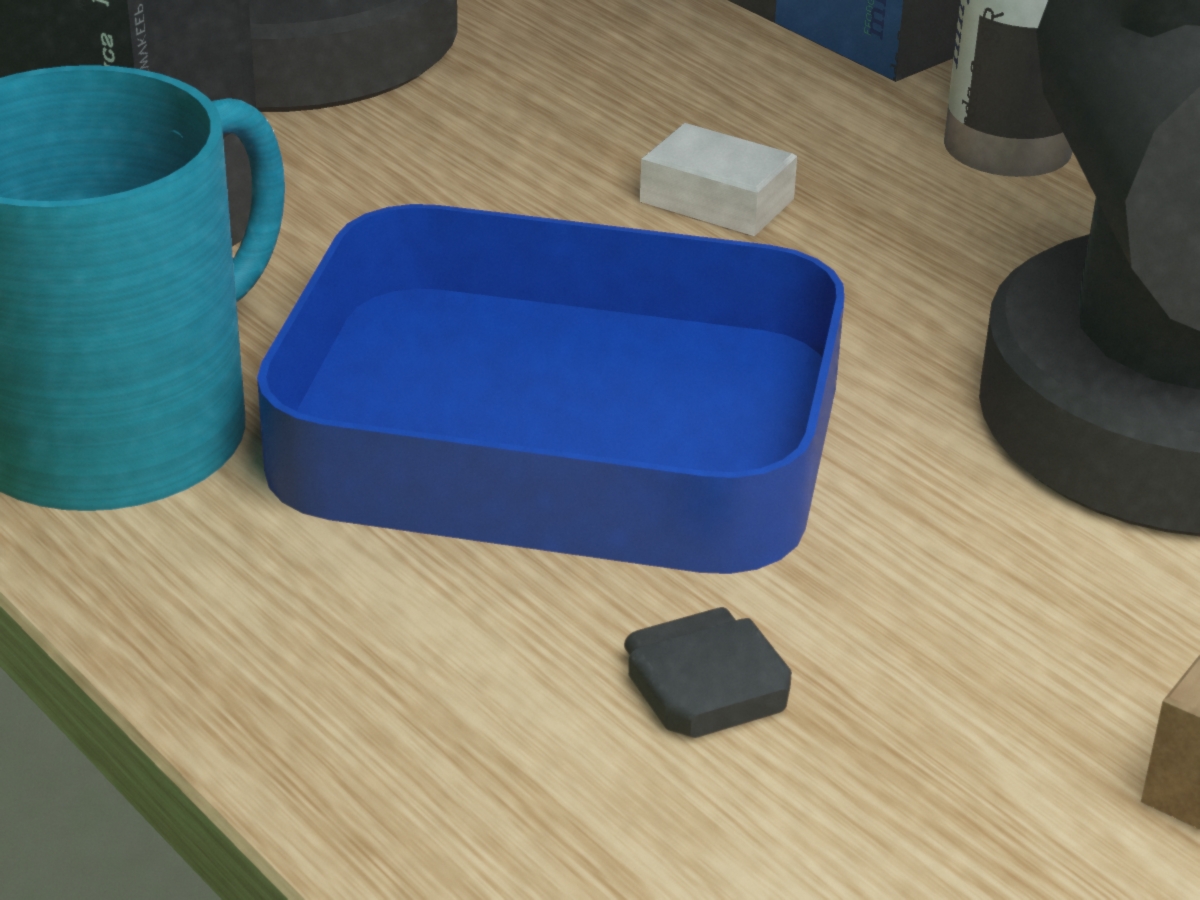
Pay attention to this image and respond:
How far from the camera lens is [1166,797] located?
0.561m

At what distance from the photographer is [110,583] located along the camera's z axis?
62.9 cm

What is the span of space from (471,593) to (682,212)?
21.4cm

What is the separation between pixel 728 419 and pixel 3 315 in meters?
0.211

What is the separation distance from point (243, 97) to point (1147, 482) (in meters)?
0.311

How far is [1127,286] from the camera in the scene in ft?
2.134

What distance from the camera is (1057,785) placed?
57.3cm

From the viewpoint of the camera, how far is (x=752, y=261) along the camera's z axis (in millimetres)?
720

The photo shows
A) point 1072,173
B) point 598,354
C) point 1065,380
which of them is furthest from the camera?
point 1072,173

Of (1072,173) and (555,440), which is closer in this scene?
(555,440)

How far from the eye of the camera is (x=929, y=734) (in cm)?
58.7

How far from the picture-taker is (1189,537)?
25.81 inches

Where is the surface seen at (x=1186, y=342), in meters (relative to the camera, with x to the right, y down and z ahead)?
(0.163, -0.030, 0.647)

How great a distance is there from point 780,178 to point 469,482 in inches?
8.14

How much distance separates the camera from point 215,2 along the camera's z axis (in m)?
0.723

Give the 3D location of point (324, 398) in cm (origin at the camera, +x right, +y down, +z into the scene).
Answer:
(-8.2, -1.5, 69.7)

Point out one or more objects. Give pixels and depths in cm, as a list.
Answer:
- mug (123, 283): 61.6 cm
- plug (707, 672): 58.9 cm

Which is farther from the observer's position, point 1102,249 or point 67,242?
point 1102,249
